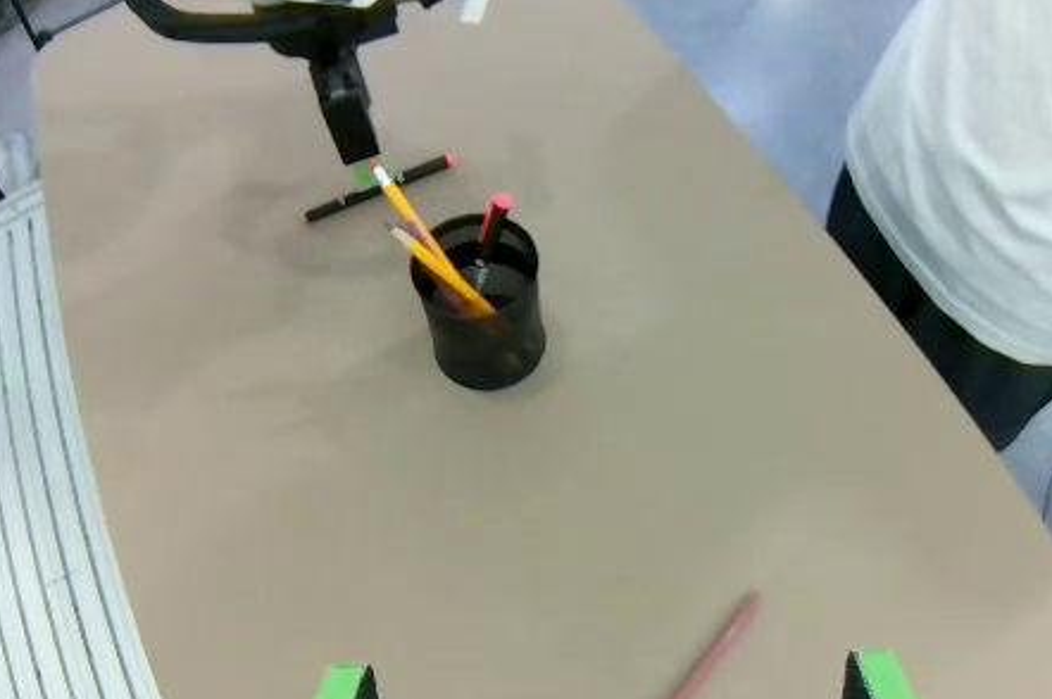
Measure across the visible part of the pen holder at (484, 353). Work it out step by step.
Actual size ≈ 12.0 cm
Edge pixels: (469, 214), (484, 387)
Size in the image = √((484 - 469)² + (387 - 214)²) = 174 px
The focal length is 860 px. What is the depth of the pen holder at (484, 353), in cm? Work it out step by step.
Distance = focal length × actual size / size in the image = 860 × 12.0 / 174 = 59.3 cm
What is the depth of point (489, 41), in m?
0.766
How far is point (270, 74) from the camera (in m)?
0.751
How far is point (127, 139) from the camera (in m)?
0.719
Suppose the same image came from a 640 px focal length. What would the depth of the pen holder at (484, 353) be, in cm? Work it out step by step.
Distance = focal length × actual size / size in the image = 640 × 12.0 / 174 = 44.1 cm
